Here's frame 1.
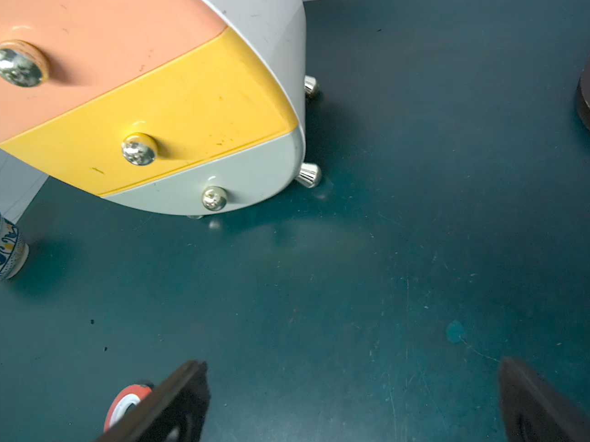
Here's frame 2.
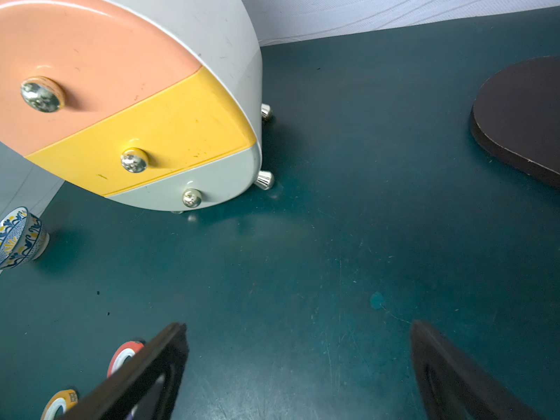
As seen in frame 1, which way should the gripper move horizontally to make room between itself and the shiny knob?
right
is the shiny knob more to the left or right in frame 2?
left
